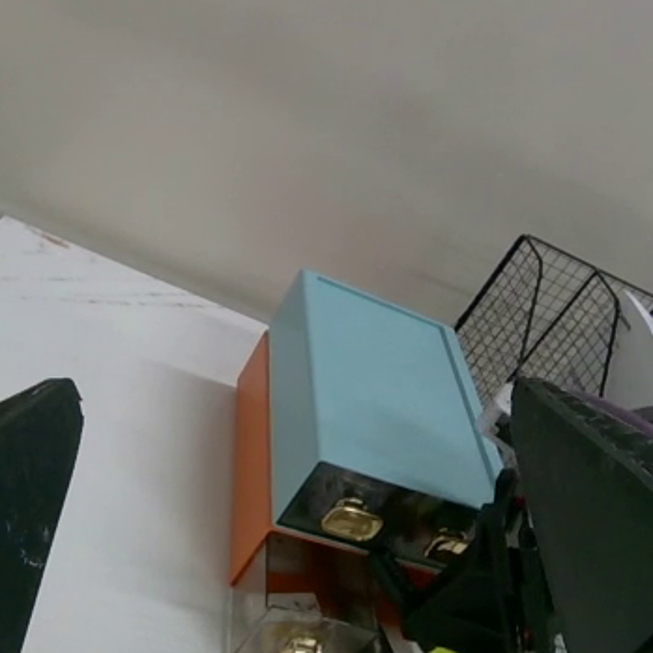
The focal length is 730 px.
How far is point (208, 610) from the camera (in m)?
0.51
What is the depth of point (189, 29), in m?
0.68
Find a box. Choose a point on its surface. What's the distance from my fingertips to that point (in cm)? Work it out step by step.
Where the fingertips would meet: at (289, 393), depth ≈ 14.9 cm
Box: at (380, 457), depth ≈ 48.9 cm
Forward = object depth − fingertip depth = 48.9 − 14.9 = 34.0 cm
Right of the fingertips ≈ 4.8 cm
Down from the fingertips ≈ 8.0 cm
Distance = √(forward² + right² + down²) = √(34.0² + 4.8² + 8.0²) = 35.3 cm
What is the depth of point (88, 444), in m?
0.57
